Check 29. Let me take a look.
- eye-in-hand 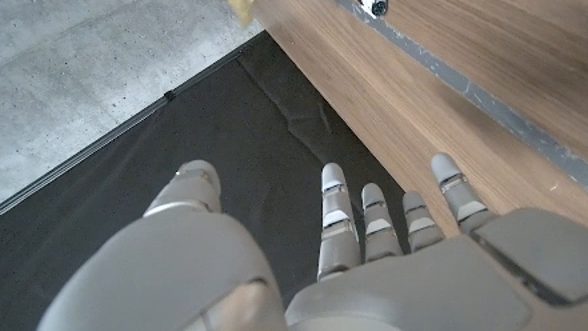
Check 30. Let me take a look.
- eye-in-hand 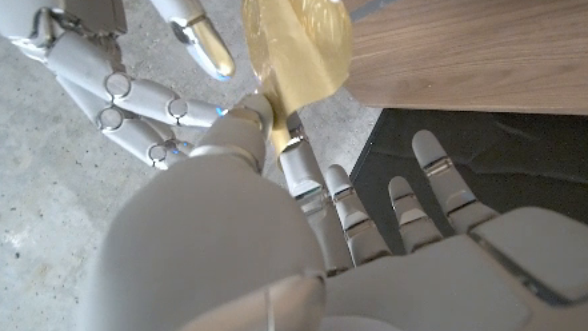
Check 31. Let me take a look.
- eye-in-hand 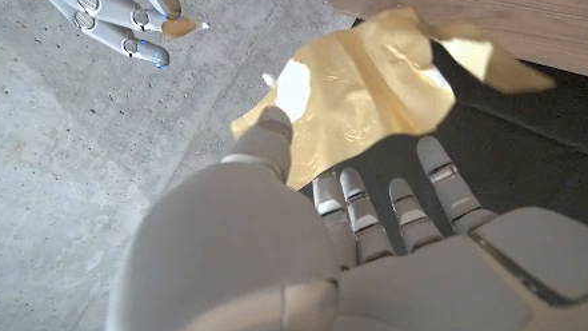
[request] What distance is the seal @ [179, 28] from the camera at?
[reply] approximately 0.258 meters
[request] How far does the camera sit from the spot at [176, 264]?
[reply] approximately 0.050 meters
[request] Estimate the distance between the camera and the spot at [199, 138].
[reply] approximately 0.946 meters
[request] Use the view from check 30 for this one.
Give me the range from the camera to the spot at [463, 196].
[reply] approximately 0.123 meters
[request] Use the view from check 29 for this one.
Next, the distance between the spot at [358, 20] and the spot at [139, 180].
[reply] approximately 0.625 meters
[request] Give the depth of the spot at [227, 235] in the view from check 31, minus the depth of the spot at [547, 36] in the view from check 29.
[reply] -0.107 meters
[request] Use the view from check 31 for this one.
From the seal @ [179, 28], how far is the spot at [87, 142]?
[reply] approximately 0.738 meters
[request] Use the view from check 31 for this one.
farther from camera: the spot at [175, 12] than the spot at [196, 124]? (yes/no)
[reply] no
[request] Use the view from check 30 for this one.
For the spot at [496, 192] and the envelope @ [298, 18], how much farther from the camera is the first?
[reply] approximately 0.302 meters
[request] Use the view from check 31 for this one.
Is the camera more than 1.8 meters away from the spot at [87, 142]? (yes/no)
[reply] no
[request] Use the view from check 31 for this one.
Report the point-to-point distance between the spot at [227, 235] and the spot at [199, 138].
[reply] approximately 0.933 meters
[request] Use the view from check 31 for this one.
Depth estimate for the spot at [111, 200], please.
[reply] approximately 0.941 meters
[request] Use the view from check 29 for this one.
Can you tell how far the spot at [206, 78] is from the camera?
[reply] approximately 0.959 meters
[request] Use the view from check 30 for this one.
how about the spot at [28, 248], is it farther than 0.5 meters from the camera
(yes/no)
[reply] yes
